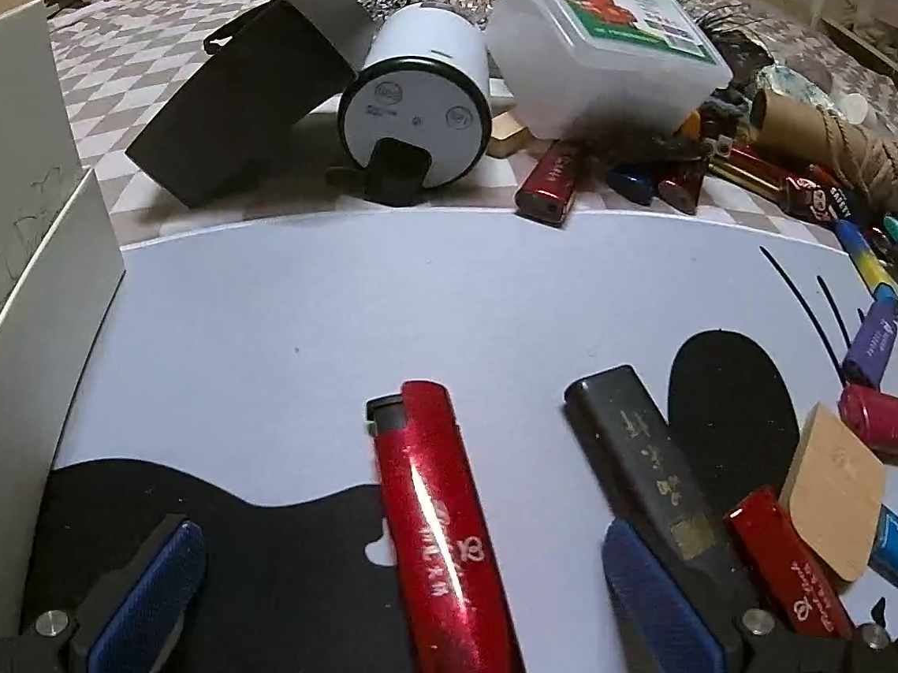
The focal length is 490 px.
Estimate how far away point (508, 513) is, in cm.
11.6
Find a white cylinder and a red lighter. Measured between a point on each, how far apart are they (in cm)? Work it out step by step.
White cylinder: pixel (421, 87), depth: about 15.8 cm
Red lighter: pixel (469, 660), depth: about 8.6 cm
Difference in the image plane: about 16.7 cm
Depth difference = 15.8 - 8.6 = 7.2 cm
Distance = sqrt(difference in the image plane^2 + depth difference^2) = sqrt(16.7^2 + 7.2^2) = 18.2 cm
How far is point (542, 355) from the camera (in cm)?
14.3
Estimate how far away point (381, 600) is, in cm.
10.3
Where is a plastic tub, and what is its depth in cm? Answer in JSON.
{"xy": [592, 45], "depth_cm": 14.7}
